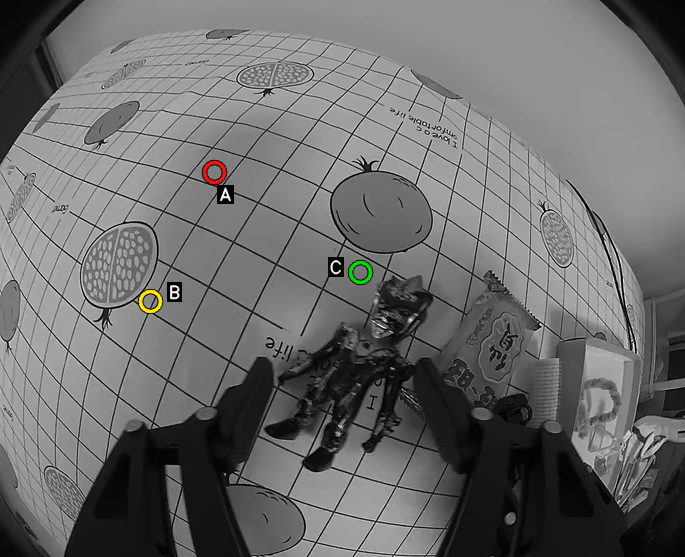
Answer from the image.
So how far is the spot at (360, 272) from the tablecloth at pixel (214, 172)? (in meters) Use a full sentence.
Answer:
The distance from the spot at (360, 272) to the tablecloth at pixel (214, 172) is 0.118 m.
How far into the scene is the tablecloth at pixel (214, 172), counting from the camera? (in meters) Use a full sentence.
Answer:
The camera depth at the tablecloth at pixel (214, 172) is 0.148 m.
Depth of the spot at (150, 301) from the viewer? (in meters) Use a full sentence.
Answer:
The spot at (150, 301) lies at roughly 0.125 m from the camera.
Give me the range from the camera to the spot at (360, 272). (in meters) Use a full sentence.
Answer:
The distance between the lens and the spot at (360, 272) is 0.150 m.
